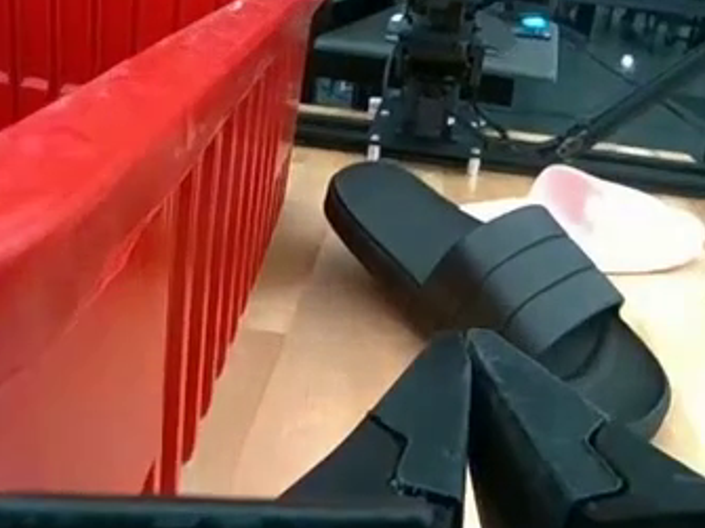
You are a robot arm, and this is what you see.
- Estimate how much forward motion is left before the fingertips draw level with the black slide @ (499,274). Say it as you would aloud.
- twenty-five centimetres
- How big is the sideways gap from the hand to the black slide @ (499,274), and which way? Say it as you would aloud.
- five centimetres right
